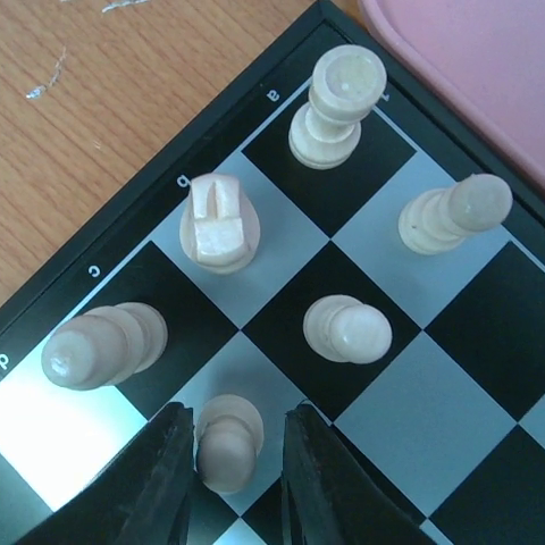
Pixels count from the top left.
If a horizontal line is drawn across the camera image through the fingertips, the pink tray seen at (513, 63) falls above it.
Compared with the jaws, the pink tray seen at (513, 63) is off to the right.
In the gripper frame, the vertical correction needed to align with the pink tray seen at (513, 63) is 3 in up.
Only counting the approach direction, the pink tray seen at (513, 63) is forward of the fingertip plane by 3 in.
